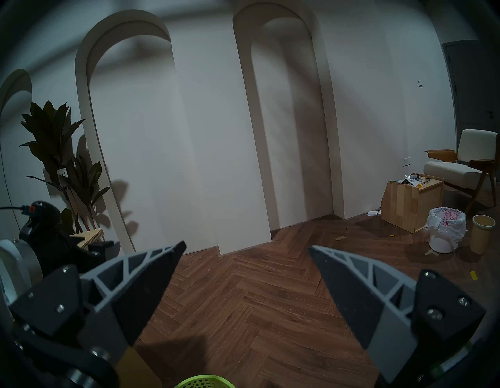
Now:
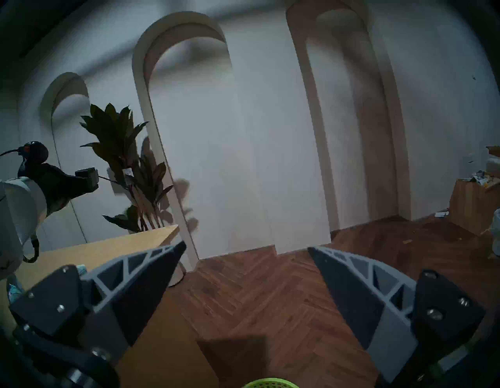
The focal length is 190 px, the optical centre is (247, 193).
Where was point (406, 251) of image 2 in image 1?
[338, 246]
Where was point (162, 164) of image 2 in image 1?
[98, 164]
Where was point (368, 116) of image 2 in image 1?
[306, 123]
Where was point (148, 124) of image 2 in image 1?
[85, 122]
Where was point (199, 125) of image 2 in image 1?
[139, 123]
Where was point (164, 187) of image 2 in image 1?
[100, 188]
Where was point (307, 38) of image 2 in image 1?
[252, 43]
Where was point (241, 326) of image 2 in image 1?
[181, 328]
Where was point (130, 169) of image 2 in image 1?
[64, 169]
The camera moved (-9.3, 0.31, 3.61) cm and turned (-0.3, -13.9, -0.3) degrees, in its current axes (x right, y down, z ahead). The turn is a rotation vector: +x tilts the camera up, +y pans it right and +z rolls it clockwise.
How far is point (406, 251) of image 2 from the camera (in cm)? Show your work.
Match in image 1: (338, 246)
Lens distortion: too large to triangulate
Depth by eye ≈ 120.5 cm
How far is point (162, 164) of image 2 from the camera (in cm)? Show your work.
Match in image 1: (98, 164)
Lens distortion: too large to triangulate
Depth by eye ≈ 144.4 cm
